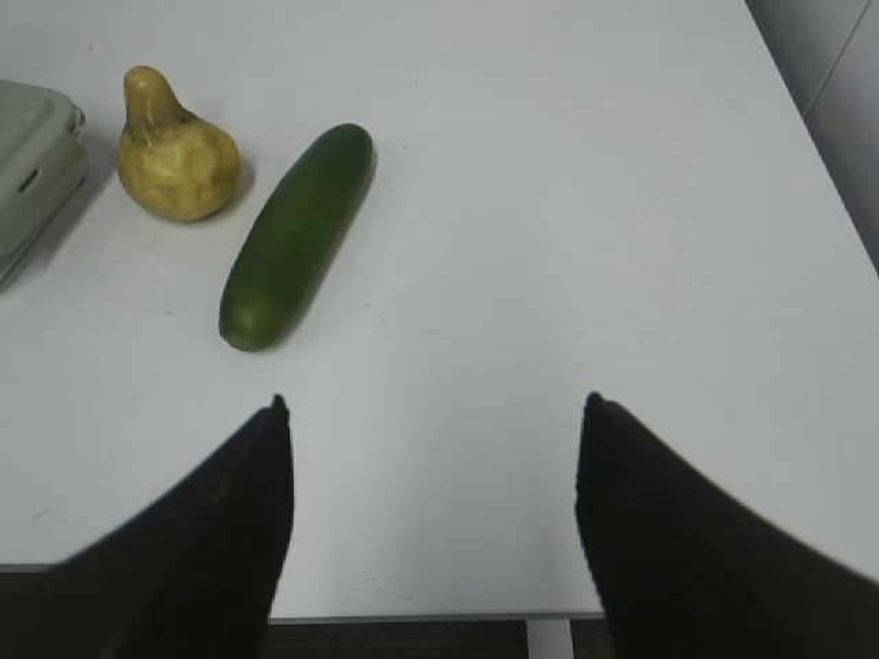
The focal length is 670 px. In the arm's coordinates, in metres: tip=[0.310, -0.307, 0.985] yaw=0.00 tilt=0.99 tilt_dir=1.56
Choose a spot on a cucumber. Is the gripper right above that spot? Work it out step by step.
Cucumber: pixel (300, 227)
Going straight down, the gripper lands at: (416, 624)
Error right in the image ≈ -0.070 m
Error up in the image ≈ 0.208 m
Image right, in the arm's axes = (cos(yaw), sin(yaw)) = (cos(0.00), sin(0.00)) = (1.000, 0.000)
Image up, in the arm's axes = (-sin(yaw), cos(yaw)) = (0.000, 1.000)
Move = error right * image right + error up * image up = -0.070 * (1.000, 0.000) + 0.208 * (0.000, 1.000) = (-0.070, 0.208) m
New position = tip + move = (0.310, -0.307) + (-0.070, 0.208) = (0.240, -0.099) m
Distance to move = sqrt((-0.070)^2 + 0.208^2) = 0.219 m
Lined up (within 0.02 m)? 0.219 >= 0.02, so no
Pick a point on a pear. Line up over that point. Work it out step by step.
Pear: pixel (179, 161)
Going straight down, the gripper lands at: (416, 624)
Error right in the image ≈ -0.143 m
Error up in the image ≈ 0.246 m
Image right, in the arm's axes = (cos(yaw), sin(yaw)) = (cos(0.00), sin(0.00)) = (1.000, 0.000)
Image up, in the arm's axes = (-sin(yaw), cos(yaw)) = (0.000, 1.000)
Move = error right * image right + error up * image up = -0.143 * (1.000, 0.000) + 0.246 * (0.000, 1.000) = (-0.143, 0.246) m
New position = tip + move = (0.310, -0.307) + (-0.143, 0.246) = (0.167, -0.061) m
Distance to move = sqrt((-0.143)^2 + 0.246^2) = 0.285 m
Lined up before moving (within 0.02 m)? 0.285 >= 0.02, so no
